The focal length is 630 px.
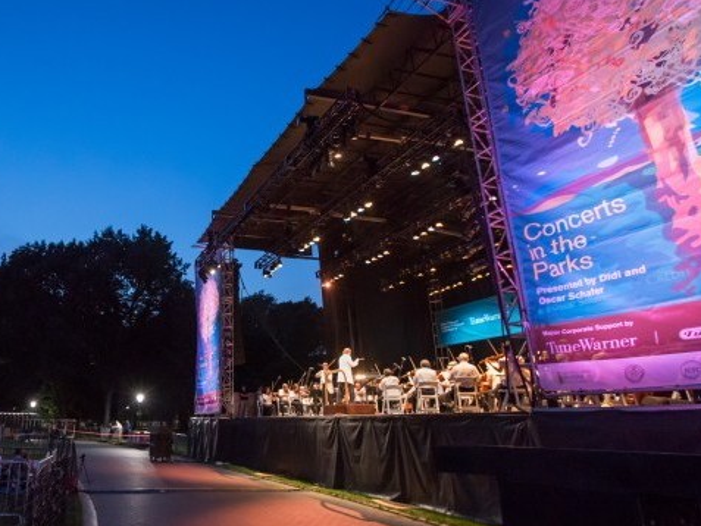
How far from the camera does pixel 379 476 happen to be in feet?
40.3

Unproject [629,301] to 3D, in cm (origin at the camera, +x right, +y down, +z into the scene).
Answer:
(323, 45, 712)

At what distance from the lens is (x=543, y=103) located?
8333 millimetres

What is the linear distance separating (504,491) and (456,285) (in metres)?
21.3

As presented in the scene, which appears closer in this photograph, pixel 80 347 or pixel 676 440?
pixel 676 440

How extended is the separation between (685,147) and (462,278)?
18925 mm

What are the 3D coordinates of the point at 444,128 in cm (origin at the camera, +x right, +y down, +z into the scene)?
(232, -331, 1539)

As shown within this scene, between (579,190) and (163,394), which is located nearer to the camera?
(579,190)

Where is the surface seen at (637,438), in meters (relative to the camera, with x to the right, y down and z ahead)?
(3.06, 1.88, 6.56)

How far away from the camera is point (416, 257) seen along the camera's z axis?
87.4 feet

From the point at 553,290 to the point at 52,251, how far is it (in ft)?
163

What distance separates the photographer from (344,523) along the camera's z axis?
945 cm

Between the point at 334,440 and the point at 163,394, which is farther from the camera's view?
the point at 163,394

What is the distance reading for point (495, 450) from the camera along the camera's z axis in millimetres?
4843

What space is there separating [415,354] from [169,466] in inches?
446

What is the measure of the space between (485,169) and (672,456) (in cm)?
740

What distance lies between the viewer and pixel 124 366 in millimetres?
48213

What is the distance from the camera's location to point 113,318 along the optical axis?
162 feet

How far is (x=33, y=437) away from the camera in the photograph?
68.6ft

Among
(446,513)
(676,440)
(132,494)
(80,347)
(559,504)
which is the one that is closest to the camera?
(559,504)

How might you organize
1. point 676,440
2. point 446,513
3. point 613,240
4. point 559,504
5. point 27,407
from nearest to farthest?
point 559,504 → point 676,440 → point 613,240 → point 446,513 → point 27,407

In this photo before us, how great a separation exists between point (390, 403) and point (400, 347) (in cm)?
1095

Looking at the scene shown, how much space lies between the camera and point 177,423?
52.1 metres
